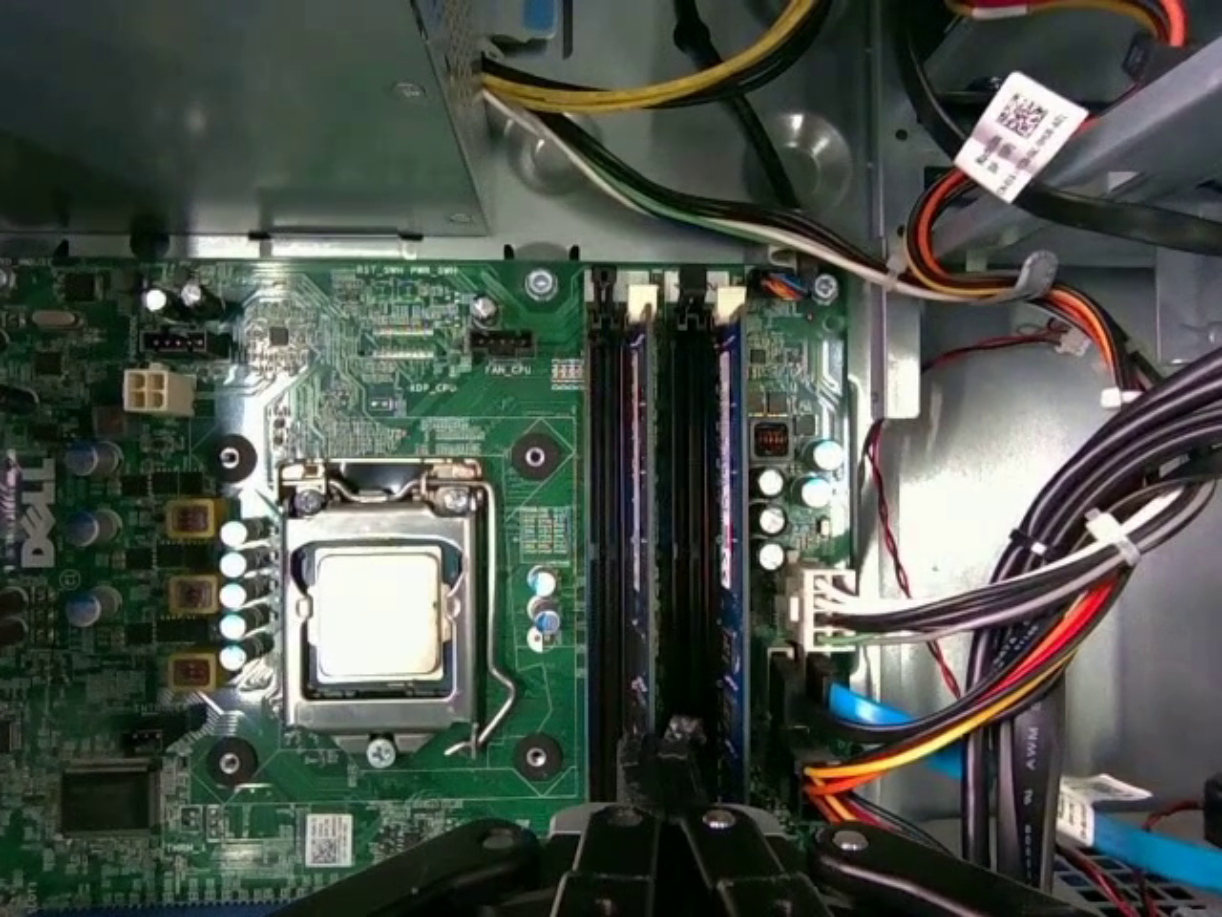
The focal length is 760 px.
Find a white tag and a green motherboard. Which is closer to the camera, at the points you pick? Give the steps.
White tag: at (1020, 128), depth ≈ 12.1 cm
Green motherboard: at (382, 346), depth ≈ 18.9 cm
Comparison: 12.1 < 18.9
Closer to the camera: white tag
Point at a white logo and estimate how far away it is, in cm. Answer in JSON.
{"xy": [31, 512], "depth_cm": 18.3}
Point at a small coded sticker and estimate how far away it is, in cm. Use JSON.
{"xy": [329, 837], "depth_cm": 18.5}
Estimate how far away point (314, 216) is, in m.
0.184
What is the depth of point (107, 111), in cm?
13.0
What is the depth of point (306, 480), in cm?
18.3
